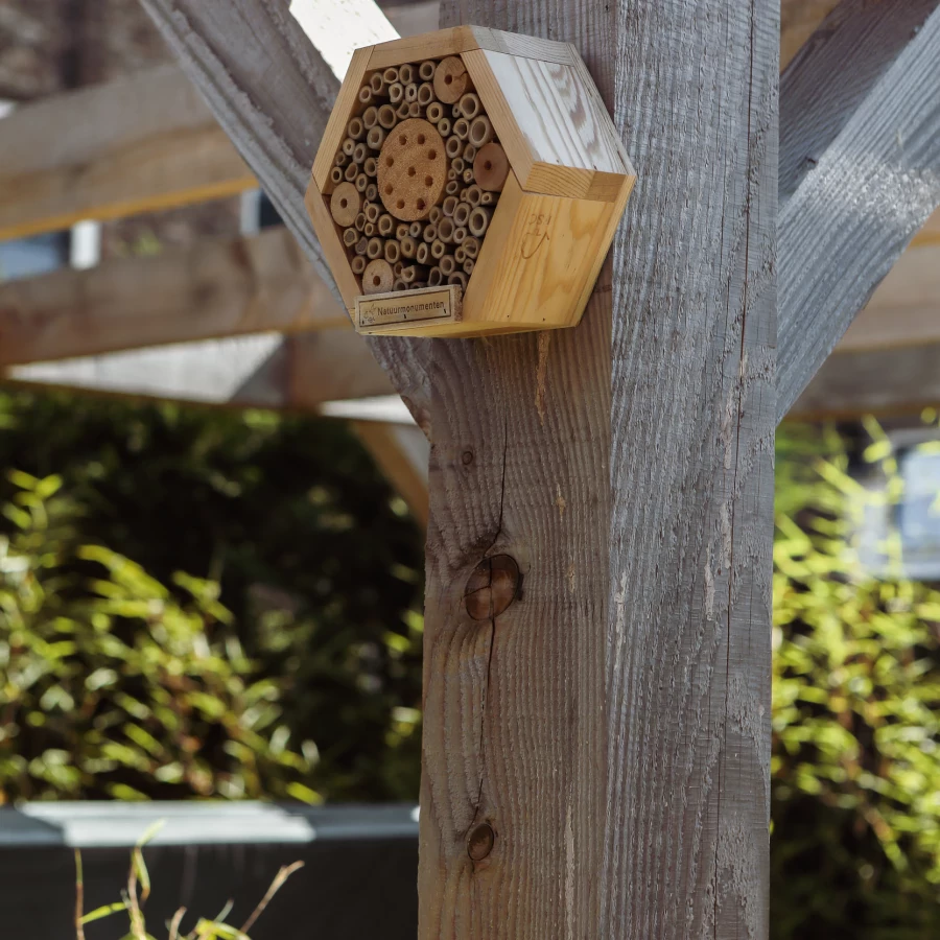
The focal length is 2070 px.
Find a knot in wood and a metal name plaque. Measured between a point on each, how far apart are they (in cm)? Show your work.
Knot in wood: pixel (491, 587), depth: about 129.4 cm
Metal name plaque: pixel (408, 309), depth: about 125.5 cm
Offset across the image: about 17.8 cm
Depth offset = 129.4 - 125.5 = 3.9 cm
Straight-line distance = sqrt(offset across the image^2 + depth offset^2) = sqrt(17.8^2 + 3.9^2) = 18.2 cm
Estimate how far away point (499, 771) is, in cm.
126.7
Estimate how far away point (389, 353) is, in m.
1.40
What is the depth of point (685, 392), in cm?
127.2
